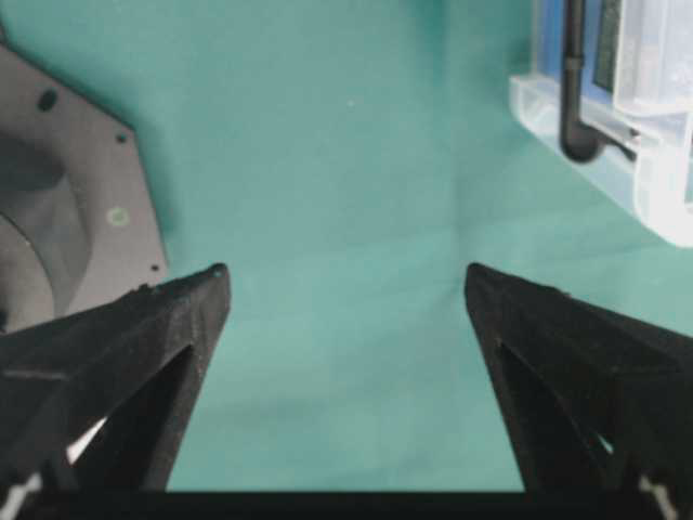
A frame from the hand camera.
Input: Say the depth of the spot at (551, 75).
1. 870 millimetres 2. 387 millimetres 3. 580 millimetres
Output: 2. 387 millimetres
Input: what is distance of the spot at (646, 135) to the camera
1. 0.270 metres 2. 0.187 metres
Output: 1. 0.270 metres
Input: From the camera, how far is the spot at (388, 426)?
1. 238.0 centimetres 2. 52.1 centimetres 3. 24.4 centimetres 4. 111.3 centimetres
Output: 2. 52.1 centimetres
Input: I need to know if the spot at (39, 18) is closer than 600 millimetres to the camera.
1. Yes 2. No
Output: 1. Yes
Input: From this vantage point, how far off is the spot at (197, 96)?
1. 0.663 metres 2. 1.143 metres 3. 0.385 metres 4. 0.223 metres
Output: 3. 0.385 metres
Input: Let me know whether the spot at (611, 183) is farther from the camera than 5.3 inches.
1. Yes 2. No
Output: 1. Yes
